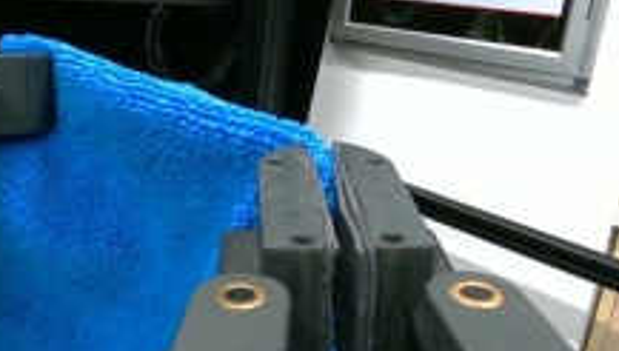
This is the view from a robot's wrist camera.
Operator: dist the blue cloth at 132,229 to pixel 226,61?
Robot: ~122.1cm.
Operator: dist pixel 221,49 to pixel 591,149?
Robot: ~78.6cm.
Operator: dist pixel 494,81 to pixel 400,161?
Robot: ~28.7cm.
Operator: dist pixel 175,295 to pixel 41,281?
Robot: ~5.9cm.
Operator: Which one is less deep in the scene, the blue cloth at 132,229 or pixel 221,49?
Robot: The blue cloth at 132,229.
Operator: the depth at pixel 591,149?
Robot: ~120.1cm.
